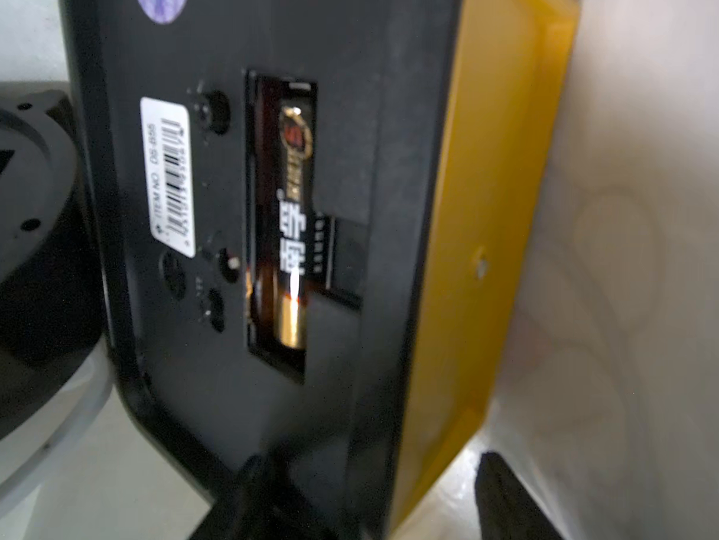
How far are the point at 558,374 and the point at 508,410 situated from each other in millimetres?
15

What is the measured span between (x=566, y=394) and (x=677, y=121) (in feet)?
0.19

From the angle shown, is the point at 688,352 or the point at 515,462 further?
the point at 515,462

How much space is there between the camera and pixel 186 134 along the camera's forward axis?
83mm

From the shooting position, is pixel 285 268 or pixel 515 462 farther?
pixel 515 462

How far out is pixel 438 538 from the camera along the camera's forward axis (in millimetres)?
116

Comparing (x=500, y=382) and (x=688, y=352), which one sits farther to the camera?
(x=500, y=382)

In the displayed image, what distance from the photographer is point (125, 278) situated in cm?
11.1

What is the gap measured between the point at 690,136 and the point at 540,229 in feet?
0.10

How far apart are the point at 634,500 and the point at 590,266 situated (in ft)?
0.16

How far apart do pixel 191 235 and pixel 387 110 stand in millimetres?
57

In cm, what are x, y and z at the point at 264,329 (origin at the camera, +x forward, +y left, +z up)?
(8.5, 2.0, -1.2)

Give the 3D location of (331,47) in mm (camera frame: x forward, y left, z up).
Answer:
(59, 4, 32)

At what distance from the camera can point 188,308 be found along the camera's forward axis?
9.8 centimetres

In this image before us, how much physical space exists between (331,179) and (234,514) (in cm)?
6.5

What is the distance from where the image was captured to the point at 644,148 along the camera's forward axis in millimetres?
78

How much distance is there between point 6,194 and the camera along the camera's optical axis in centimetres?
11.3

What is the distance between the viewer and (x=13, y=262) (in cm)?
9.9

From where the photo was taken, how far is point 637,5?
0.243ft

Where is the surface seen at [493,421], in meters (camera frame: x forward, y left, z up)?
(0.103, -0.034, -0.036)

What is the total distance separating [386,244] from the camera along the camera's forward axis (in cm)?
5.9
